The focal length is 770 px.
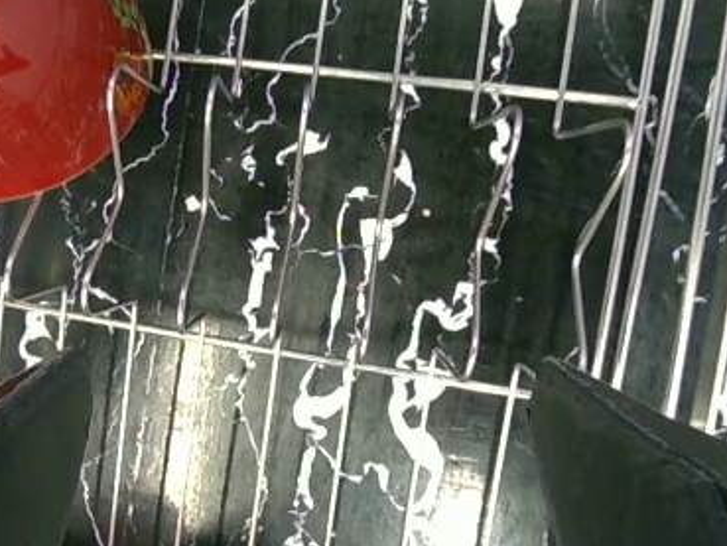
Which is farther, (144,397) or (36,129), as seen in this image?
(144,397)

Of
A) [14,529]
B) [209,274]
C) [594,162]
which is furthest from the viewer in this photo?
[209,274]

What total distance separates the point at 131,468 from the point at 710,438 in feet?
0.929

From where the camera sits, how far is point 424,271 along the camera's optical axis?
31.4cm

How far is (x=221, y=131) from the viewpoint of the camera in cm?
32.3

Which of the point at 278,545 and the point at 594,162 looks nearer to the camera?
the point at 594,162

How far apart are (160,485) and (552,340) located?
0.587 feet

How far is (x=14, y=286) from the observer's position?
1.117 ft

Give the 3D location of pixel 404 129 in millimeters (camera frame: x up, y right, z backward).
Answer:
(58, 16, -313)

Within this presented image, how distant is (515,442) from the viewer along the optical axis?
0.313 meters

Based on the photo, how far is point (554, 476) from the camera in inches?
5.32

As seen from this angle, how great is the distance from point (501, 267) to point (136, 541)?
0.199 metres

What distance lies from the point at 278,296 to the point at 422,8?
0.425 ft

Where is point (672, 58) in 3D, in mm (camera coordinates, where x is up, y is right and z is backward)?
(81, 116, -298)

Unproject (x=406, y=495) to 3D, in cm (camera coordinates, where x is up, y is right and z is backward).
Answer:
(-9.2, 1.8, -31.9)

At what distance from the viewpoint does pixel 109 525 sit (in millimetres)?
338

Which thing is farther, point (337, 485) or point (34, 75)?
point (337, 485)

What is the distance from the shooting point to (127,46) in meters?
0.251

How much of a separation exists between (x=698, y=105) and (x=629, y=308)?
0.080 metres

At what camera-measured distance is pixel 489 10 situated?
0.305 metres

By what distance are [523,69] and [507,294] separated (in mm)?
88

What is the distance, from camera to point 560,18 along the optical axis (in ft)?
0.994

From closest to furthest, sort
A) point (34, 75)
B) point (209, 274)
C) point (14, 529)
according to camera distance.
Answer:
point (14, 529)
point (34, 75)
point (209, 274)
